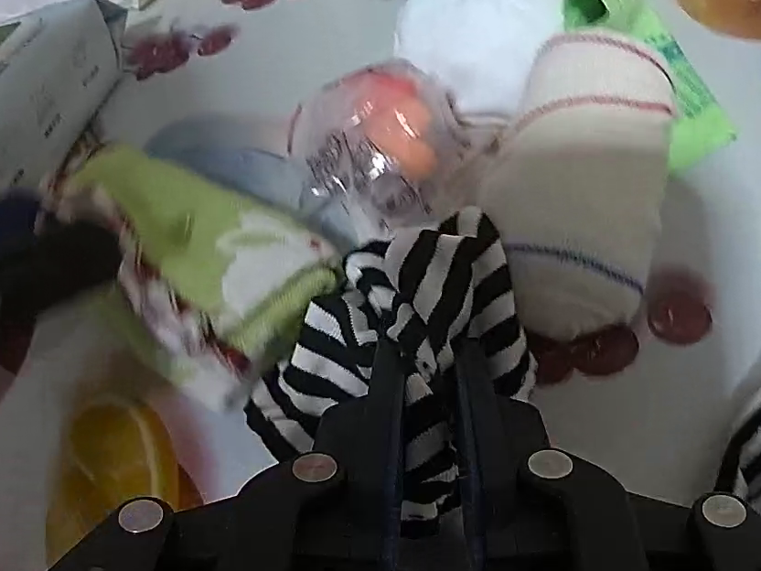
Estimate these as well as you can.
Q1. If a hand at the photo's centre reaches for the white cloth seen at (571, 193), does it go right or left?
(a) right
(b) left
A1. (a) right

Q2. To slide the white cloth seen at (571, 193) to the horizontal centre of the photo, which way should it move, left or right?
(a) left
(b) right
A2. (a) left

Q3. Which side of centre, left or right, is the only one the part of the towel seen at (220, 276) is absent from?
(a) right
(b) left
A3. (a) right

